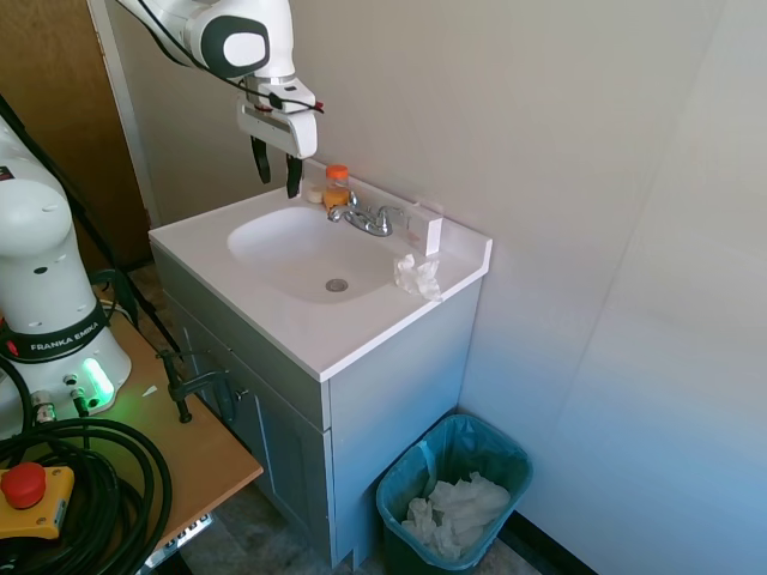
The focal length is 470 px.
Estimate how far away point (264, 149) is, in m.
0.92
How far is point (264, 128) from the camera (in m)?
0.86
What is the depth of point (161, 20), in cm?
71.6
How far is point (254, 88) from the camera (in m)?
0.79
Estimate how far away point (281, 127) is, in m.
0.82
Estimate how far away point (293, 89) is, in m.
0.79
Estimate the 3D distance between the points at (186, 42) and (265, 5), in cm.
13.1
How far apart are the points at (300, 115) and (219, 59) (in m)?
0.15
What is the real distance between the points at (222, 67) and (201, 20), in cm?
6.4
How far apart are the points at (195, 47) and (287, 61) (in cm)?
15.0
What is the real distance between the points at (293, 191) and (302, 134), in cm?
13.4
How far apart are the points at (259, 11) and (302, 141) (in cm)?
19.9
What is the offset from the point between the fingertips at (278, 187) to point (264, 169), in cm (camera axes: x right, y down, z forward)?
-2.9, -3.6, 0.2
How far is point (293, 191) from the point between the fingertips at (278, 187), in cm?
5.2
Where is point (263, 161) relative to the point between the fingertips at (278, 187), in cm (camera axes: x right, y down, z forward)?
-2.9, -5.0, -0.9
